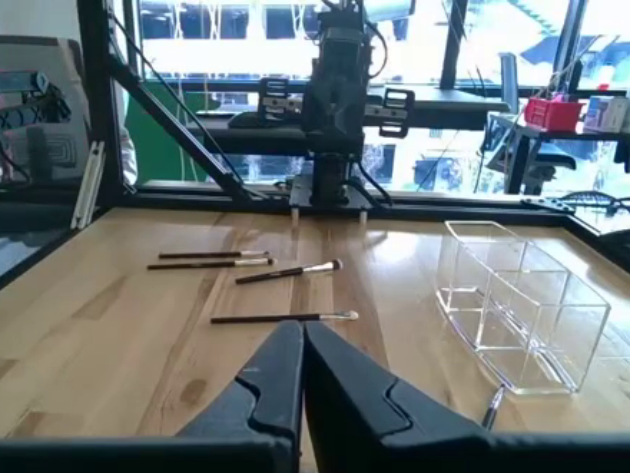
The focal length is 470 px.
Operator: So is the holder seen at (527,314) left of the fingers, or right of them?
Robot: In the photo, the holder seen at (527,314) is found to the right of the gripper.
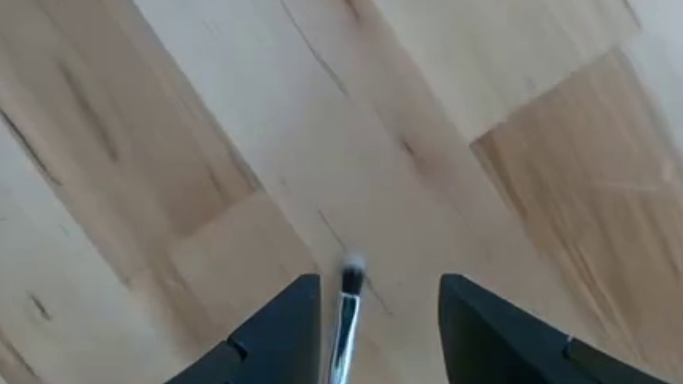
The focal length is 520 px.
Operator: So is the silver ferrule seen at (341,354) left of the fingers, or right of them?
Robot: In the photo, the silver ferrule seen at (341,354) is found to the left of the gripper.
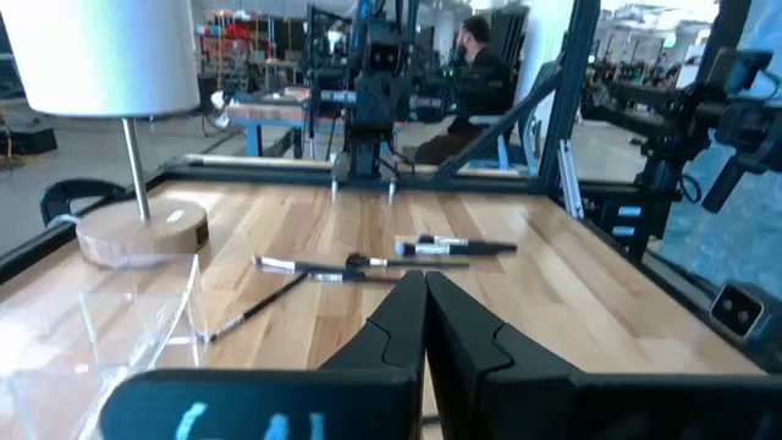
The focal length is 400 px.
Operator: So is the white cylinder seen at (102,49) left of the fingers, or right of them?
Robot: In the photo, the white cylinder seen at (102,49) is found to the left of the gripper.
